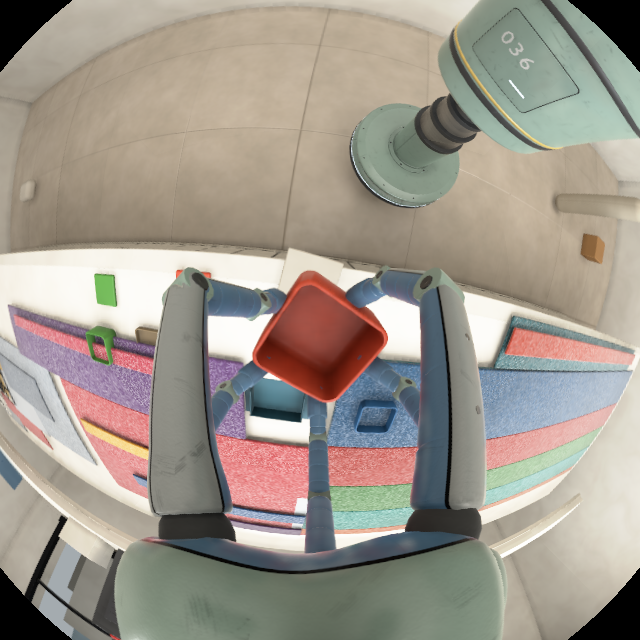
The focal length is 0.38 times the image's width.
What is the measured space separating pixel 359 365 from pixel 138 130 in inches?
64.96

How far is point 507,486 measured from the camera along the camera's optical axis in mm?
653

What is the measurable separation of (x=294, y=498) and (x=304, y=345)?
0.61m

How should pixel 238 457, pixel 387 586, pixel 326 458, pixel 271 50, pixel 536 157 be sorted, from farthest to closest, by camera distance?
pixel 536 157, pixel 271 50, pixel 238 457, pixel 326 458, pixel 387 586

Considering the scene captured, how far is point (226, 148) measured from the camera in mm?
905

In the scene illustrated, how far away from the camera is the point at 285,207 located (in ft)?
3.37

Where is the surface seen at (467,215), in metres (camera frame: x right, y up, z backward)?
(0.771, 0.546, -1.032)

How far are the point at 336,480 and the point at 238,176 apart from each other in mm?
1236

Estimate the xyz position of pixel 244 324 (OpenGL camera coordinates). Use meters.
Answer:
(-0.125, -0.007, -0.389)

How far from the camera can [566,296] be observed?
119.1 cm

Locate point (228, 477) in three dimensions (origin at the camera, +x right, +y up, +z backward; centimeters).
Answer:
(-24.5, -42.1, -52.6)

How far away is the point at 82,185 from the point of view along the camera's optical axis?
33.92 inches

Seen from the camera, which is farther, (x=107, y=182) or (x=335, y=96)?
(x=107, y=182)

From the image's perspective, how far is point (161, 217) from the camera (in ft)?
3.30

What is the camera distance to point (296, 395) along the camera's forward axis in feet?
1.45

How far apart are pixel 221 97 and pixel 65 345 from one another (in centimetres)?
126.5

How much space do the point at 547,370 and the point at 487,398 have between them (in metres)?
0.23

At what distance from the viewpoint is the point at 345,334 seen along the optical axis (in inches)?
7.64

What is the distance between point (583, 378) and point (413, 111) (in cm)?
114.5

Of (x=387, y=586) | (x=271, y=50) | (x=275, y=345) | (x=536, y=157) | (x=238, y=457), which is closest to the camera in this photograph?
(x=387, y=586)

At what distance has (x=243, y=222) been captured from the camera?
1.04 metres

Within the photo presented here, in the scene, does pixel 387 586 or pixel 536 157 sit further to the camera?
pixel 536 157

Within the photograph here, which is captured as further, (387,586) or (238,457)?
(238,457)
